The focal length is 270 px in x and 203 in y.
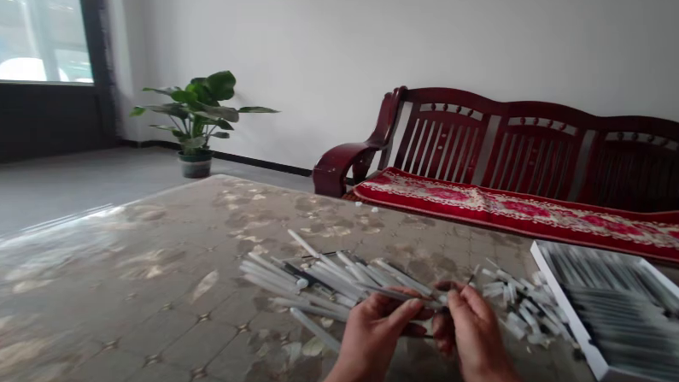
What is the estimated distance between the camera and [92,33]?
6.815ft

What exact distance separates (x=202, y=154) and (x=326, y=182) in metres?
1.298

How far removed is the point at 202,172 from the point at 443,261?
6.194 feet

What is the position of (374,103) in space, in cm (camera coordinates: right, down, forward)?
(17.7, -64.2, 142.3)

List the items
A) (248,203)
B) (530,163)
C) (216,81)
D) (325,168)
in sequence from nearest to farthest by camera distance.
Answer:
(248,203) → (325,168) → (530,163) → (216,81)

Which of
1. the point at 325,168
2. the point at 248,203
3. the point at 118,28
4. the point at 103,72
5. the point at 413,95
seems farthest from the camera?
the point at 103,72

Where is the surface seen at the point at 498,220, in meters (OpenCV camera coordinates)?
(0.568, 0.154, 0.910)

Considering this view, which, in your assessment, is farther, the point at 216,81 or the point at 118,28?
the point at 118,28

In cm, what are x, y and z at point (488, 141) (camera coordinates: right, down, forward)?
(77.5, -32.8, 124.8)

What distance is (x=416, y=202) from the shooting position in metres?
1.027

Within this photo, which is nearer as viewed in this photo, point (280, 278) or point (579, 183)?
point (280, 278)

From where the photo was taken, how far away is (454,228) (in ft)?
2.177

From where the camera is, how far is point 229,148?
192.6 cm

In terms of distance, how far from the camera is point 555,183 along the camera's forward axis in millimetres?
1179

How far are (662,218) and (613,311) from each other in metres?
1.280

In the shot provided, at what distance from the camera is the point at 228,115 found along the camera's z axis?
5.089 feet

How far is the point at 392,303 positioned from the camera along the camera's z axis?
1.269 feet

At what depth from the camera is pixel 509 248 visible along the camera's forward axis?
58.4 cm

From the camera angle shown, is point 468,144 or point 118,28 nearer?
point 468,144

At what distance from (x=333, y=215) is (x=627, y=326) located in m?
0.596

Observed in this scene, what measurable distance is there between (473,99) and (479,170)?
0.522m

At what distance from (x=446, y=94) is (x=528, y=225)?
3.132 ft

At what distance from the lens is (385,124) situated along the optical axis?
1444 mm
